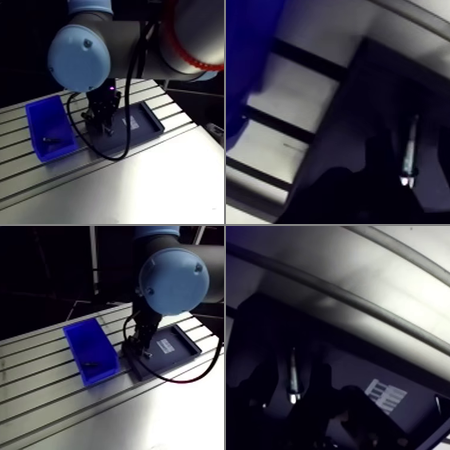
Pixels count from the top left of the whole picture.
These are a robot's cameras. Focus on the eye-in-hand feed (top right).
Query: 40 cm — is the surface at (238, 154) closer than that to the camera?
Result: Yes.
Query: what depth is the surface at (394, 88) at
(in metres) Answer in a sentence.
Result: The distance between the lens and the surface at (394, 88) is 0.169 m.
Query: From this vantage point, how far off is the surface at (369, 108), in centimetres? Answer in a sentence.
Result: From the lens, the surface at (369, 108) is about 17.6 cm away.
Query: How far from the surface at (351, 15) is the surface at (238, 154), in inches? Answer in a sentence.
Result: The real-world distance between the surface at (238, 154) and the surface at (351, 15) is approximately 5.1 in.
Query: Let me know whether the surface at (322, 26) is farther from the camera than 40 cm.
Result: No.
